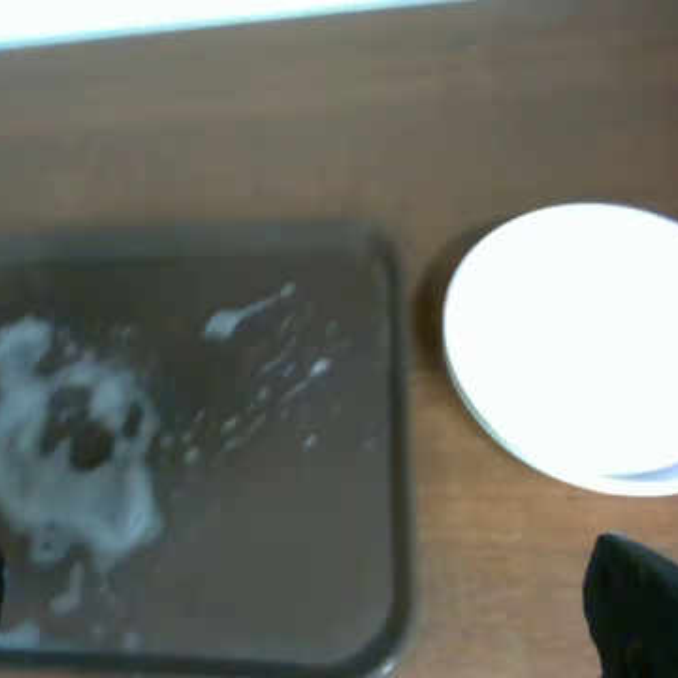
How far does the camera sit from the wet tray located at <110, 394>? 40.8 cm
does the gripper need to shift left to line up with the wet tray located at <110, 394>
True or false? true
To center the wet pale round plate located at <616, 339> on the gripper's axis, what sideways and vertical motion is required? right 20.4 cm, down 9.0 cm
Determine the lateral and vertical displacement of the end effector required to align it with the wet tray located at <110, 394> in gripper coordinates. left 12.2 cm, down 13.3 cm
